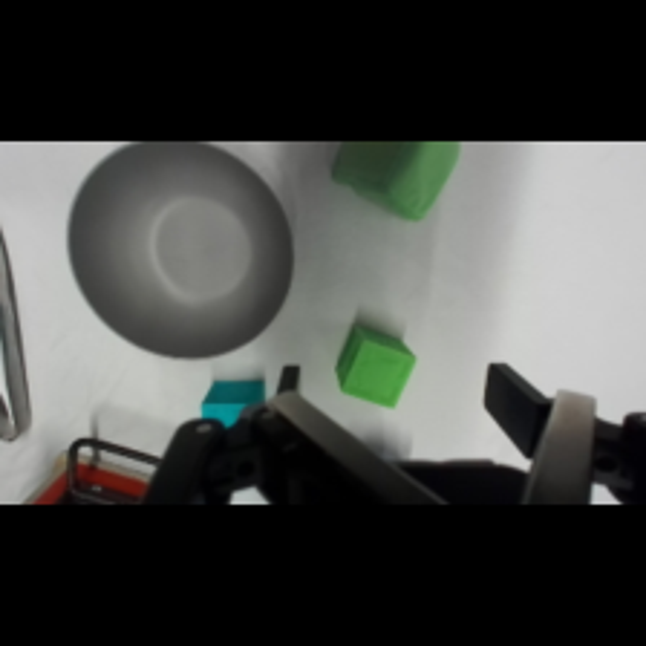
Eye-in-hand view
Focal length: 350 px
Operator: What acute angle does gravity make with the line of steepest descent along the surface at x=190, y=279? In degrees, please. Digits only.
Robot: 88
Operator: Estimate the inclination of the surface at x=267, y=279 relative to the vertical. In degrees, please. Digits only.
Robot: 35
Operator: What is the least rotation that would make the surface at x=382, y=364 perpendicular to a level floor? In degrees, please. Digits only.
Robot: 89
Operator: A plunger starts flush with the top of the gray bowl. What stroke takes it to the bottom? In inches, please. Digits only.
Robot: 2
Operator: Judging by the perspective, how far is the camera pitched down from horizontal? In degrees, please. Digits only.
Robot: 75
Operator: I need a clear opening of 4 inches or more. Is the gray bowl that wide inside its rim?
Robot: Yes.
